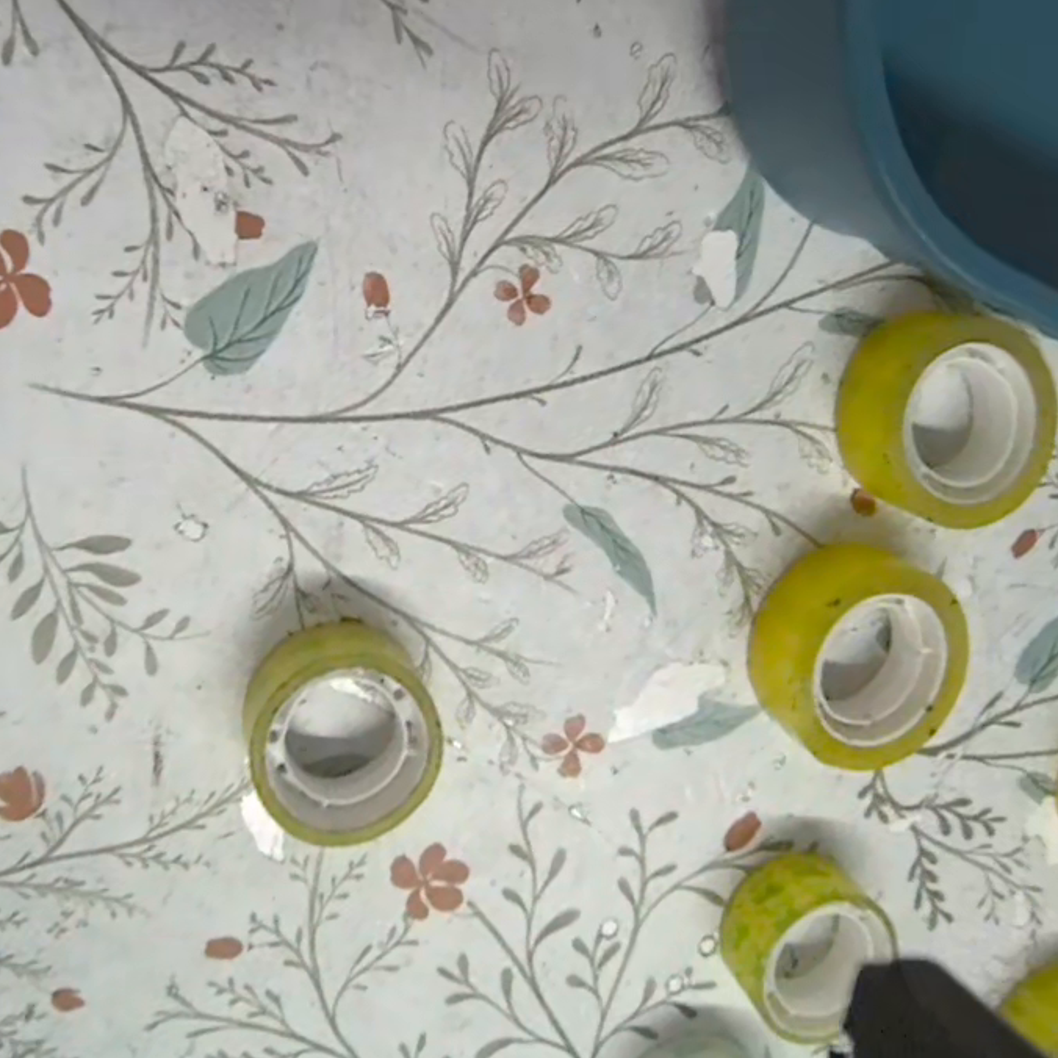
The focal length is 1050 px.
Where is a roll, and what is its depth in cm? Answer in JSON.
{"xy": [856, 644], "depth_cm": 26.7}
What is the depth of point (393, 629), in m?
0.243
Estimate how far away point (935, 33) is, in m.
0.245
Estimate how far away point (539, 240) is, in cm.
23.3
